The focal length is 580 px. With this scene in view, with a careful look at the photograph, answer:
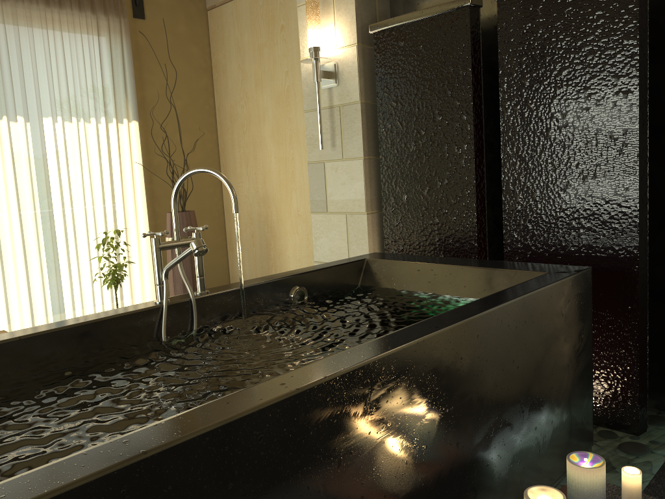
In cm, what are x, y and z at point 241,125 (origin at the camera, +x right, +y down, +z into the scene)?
(-71, -89, 448)

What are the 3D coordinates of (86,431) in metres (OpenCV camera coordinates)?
(-0.54, 0.41, 1.26)

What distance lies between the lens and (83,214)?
394cm

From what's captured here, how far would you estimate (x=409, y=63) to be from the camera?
9.66ft

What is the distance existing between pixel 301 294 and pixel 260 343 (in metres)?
0.61

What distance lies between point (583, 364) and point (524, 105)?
3.73 feet

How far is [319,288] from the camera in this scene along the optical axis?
2.51m

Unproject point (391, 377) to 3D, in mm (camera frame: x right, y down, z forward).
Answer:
(134, 314, 1318)

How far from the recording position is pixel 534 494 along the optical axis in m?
1.41

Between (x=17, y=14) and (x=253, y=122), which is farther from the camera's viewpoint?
(x=253, y=122)

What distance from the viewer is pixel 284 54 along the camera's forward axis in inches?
159

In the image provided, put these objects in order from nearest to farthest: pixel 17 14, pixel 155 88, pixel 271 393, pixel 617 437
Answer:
1. pixel 271 393
2. pixel 617 437
3. pixel 17 14
4. pixel 155 88

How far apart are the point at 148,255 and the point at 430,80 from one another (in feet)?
8.21

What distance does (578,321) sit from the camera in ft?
6.86

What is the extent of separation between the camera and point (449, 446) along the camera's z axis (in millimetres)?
1505

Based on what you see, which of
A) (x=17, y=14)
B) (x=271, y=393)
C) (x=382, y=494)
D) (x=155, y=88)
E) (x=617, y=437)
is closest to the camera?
(x=271, y=393)

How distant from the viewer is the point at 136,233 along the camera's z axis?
421 cm

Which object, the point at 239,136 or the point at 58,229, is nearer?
the point at 58,229

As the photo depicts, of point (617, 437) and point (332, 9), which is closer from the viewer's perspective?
point (617, 437)

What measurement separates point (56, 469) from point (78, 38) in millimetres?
3680

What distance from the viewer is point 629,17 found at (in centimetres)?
221

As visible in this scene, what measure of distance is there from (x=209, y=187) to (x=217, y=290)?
2646 mm

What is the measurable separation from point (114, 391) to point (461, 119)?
6.57 feet
